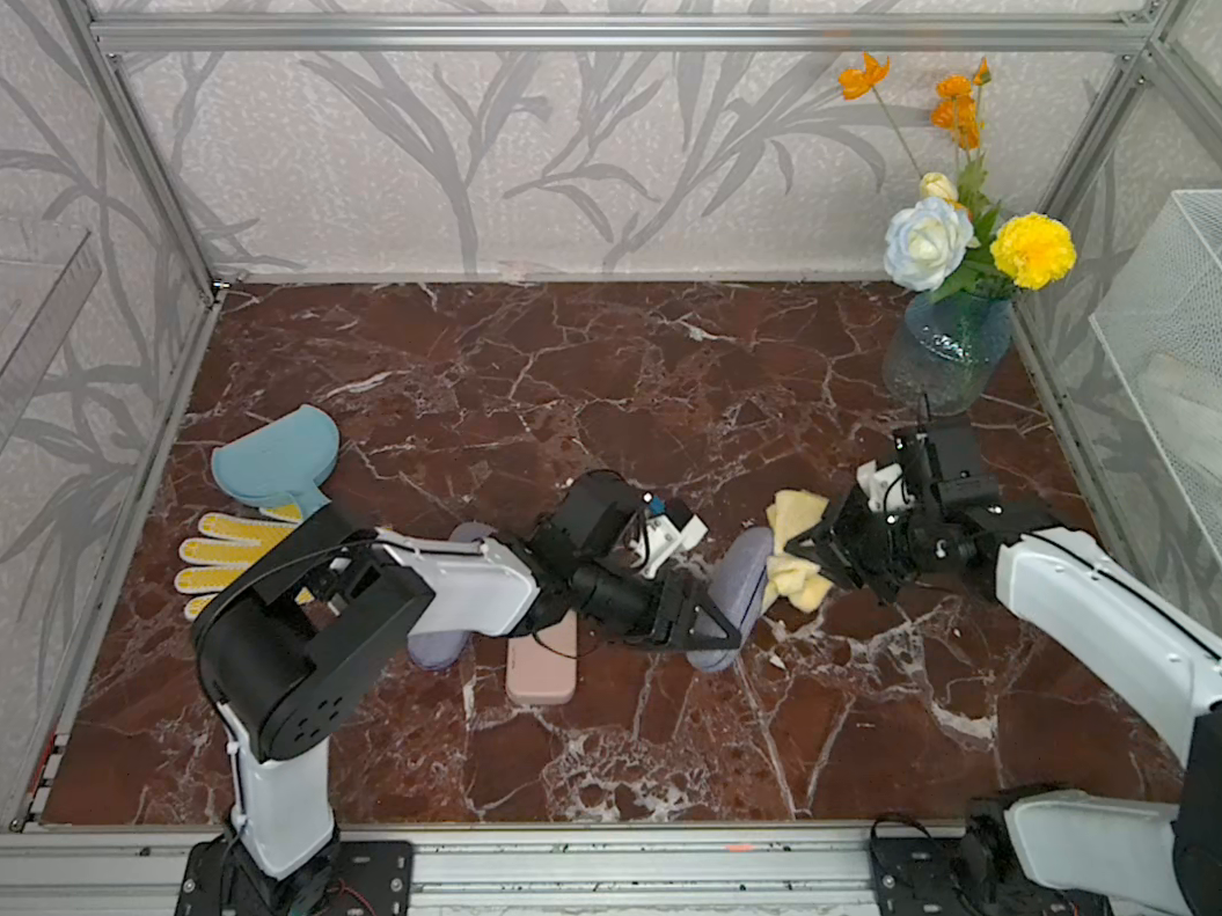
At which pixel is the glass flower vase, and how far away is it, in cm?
(938, 353), 100.4 cm
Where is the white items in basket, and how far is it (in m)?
(1219, 432), 0.782 m
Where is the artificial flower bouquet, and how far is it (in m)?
(955, 237), 0.799 m
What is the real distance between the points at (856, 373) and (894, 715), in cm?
43.9
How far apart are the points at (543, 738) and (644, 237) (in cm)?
68.0
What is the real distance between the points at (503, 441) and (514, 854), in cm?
44.9
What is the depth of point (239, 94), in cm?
104.2
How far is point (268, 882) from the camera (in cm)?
62.7
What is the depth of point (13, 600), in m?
0.865
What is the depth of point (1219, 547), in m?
0.740
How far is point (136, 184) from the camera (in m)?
1.097
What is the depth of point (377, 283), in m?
1.235
